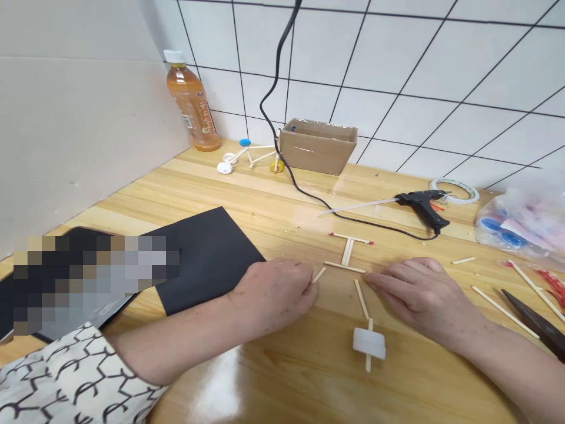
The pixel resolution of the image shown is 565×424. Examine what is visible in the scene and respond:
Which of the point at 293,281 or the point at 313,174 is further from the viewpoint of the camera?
the point at 313,174

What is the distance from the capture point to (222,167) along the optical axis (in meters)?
0.380

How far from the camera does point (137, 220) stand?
0.995 ft

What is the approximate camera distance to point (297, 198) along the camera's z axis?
36.0 centimetres

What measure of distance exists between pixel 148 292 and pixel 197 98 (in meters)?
0.431

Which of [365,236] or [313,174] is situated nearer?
[365,236]

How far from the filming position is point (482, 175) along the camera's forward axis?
16.16 inches

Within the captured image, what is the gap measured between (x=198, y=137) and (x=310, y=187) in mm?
295

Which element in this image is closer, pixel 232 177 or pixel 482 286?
pixel 482 286

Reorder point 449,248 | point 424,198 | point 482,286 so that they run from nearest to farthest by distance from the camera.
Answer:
point 482,286
point 449,248
point 424,198

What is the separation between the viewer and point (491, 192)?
40.8 cm

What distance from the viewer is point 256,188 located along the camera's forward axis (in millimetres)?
374

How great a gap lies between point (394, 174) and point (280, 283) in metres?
0.428

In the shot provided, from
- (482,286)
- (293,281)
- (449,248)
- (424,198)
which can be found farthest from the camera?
(424,198)

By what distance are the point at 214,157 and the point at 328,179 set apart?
0.280 m

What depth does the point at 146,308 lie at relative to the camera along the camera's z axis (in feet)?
0.725

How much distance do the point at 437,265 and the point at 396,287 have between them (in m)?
0.069

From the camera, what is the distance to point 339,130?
1.293 feet

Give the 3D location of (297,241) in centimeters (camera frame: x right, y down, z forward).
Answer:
(2.4, 6.2, 29.5)

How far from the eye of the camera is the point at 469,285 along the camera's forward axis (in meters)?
0.263

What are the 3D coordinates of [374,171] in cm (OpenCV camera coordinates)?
(22.2, -12.9, 44.4)

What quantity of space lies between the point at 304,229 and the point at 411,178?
33.0cm

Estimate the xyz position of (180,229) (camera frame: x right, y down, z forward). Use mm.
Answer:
(-165, 38, 298)
